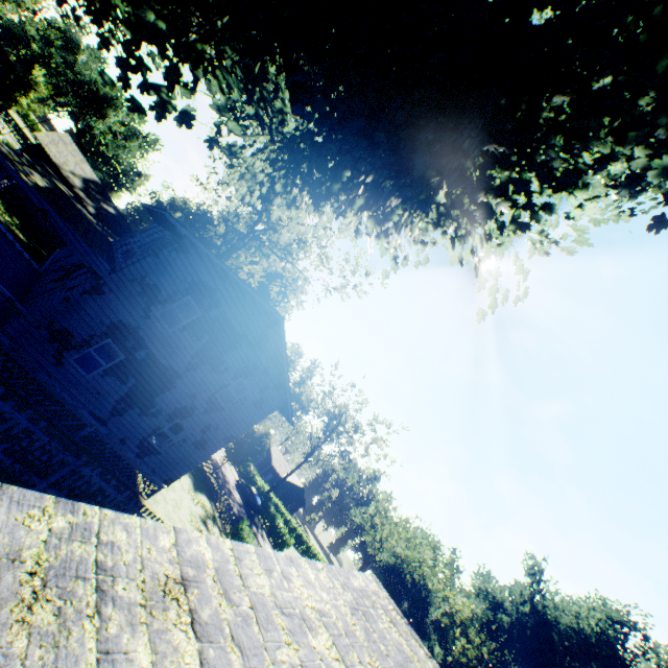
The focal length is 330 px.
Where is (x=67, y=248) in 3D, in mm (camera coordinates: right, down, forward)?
(-20722, -6610, 25953)

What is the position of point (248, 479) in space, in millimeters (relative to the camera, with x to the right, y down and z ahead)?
(-12305, 21061, 48312)

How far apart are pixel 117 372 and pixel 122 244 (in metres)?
8.23

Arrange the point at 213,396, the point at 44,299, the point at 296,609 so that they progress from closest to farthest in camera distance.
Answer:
1. the point at 296,609
2. the point at 44,299
3. the point at 213,396

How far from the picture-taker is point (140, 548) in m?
2.78

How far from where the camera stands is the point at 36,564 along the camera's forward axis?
2.11m

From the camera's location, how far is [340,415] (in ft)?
164

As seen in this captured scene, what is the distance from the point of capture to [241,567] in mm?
3500

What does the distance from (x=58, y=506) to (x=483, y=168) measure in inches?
194

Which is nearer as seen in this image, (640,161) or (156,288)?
(640,161)

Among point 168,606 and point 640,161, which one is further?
point 640,161

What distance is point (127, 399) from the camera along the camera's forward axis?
1459cm

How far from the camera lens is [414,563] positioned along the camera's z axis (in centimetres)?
6544

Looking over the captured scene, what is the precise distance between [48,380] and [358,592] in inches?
545

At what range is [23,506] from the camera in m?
2.37

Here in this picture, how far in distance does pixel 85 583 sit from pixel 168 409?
1496cm

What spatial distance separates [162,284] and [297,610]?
1323cm

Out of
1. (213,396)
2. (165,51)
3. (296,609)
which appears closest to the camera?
(296,609)

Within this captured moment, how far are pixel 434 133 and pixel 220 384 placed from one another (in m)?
15.3

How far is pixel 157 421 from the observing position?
15.6 meters

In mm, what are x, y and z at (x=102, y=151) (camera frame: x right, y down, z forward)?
(-49924, -39331, 72125)

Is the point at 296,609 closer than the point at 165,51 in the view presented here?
Yes

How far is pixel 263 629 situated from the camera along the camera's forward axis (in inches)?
118
